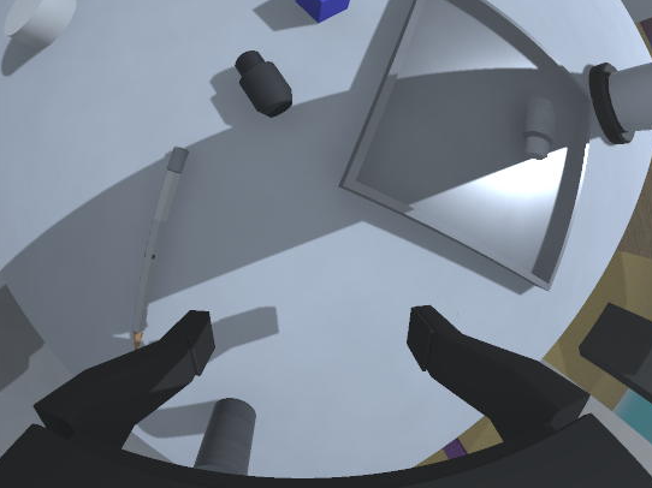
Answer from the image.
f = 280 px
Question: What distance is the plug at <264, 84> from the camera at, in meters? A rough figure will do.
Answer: 0.13 meters

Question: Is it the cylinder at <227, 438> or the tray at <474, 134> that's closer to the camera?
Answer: The cylinder

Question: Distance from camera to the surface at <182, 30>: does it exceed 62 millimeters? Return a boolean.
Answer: True

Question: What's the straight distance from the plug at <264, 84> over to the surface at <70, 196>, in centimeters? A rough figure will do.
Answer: 16 centimeters

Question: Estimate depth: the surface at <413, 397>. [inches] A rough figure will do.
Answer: 8 inches

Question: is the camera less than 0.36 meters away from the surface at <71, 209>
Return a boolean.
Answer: True

